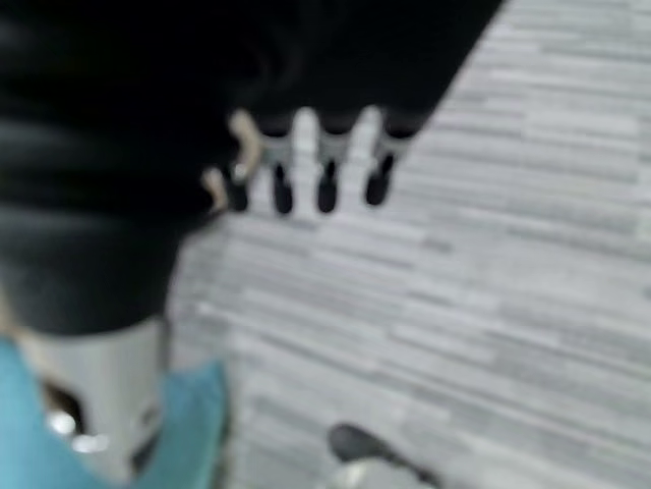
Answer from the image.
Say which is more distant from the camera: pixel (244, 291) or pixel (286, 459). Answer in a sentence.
Pixel (244, 291), it's more distant.
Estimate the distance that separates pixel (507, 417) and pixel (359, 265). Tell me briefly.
Best guess: 33.0cm.
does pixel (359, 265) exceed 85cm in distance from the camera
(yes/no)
No
